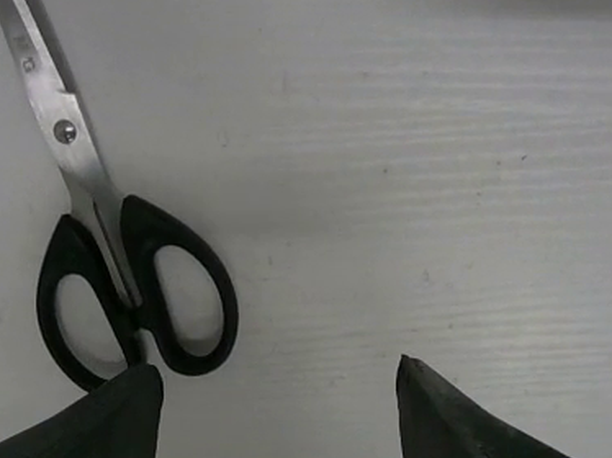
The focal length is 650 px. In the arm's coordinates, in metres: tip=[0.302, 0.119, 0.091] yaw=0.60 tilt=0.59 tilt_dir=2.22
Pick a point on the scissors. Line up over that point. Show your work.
Scissors: at (110, 237)
Going straight down, the gripper lands at: (292, 291)
Offset right in the image ≈ -0.056 m
Offset up in the image ≈ 0.019 m
Image right, in the arm's axes = (cos(yaw), sin(yaw)) = (cos(0.60), sin(0.60)) = (0.825, 0.565)
Image up, in the arm's axes = (-sin(yaw), cos(yaw)) = (-0.565, 0.825)
Move = offset right · image right + offset up · image up = -0.056 · (0.825, 0.565) + 0.019 · (-0.565, 0.825) = (-0.057, -0.016) m
New position = tip + move = (0.302, 0.119) + (-0.057, -0.016) = (0.245, 0.103) m
Distance to move = √((-0.057)² + (-0.016)²) = 0.059 m
Lined up already (within 0.02 m)? 0.059 ≥ 0.02, so no
